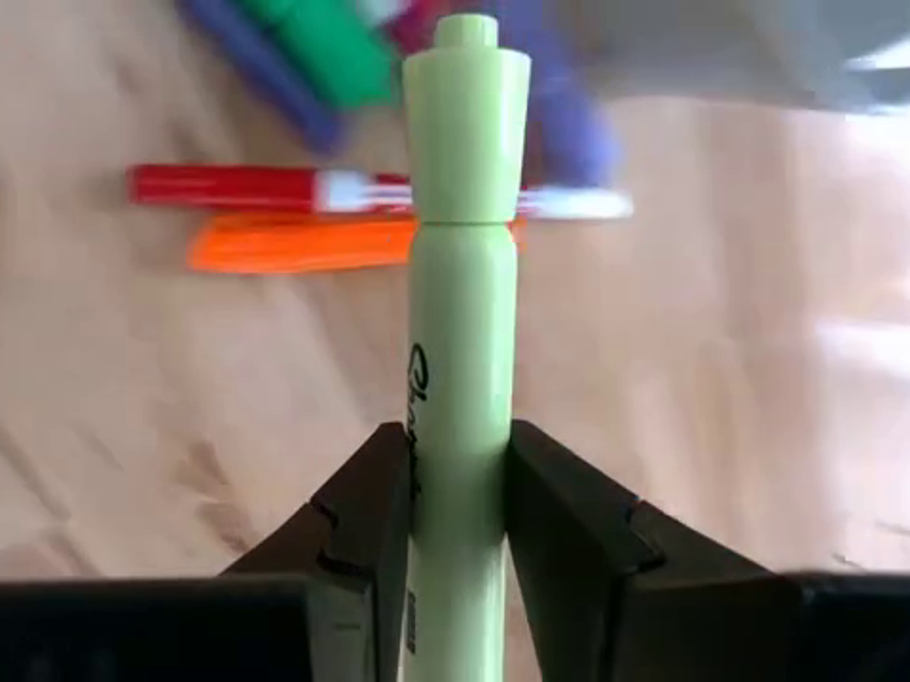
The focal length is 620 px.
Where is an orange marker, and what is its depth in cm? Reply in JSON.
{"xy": [298, 241], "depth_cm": 14.7}
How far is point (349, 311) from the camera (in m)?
0.184
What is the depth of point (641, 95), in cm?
18.9
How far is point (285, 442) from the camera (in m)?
0.191
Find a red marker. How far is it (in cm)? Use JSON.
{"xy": [351, 190], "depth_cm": 14.8}
